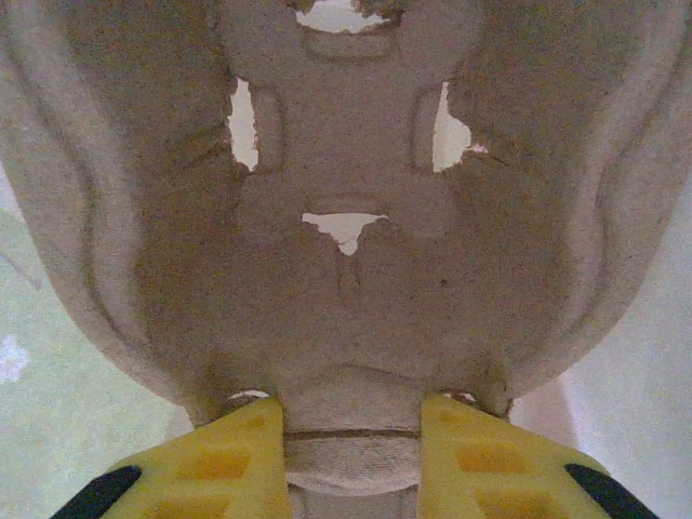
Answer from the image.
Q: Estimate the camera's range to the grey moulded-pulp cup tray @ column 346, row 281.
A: Depth: 98 mm.
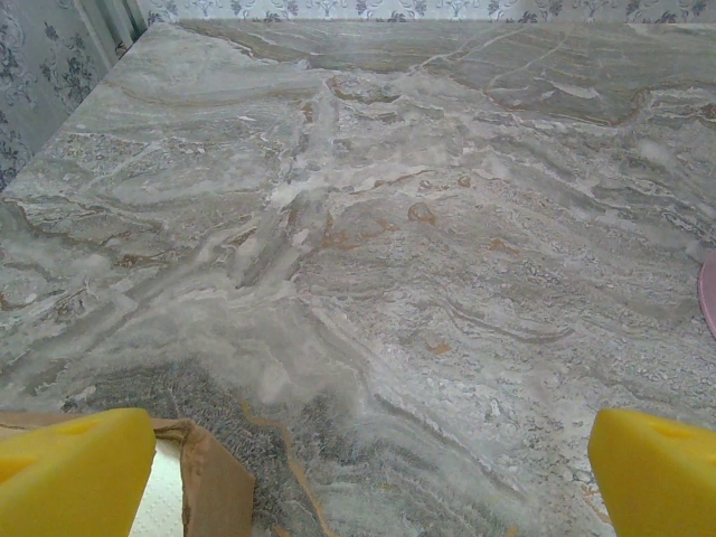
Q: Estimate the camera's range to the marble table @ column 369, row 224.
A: Depth: 219 mm.
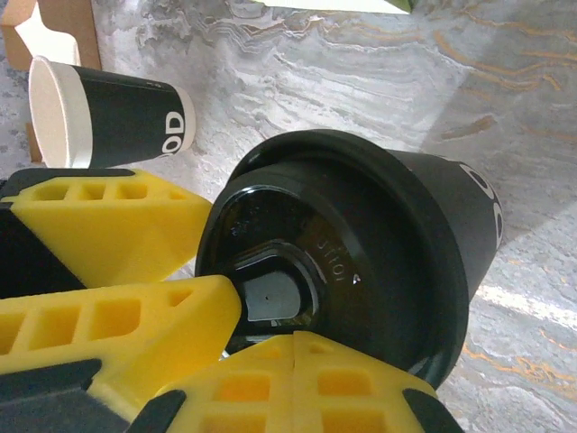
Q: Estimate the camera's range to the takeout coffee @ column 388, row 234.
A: Depth: 87 mm.
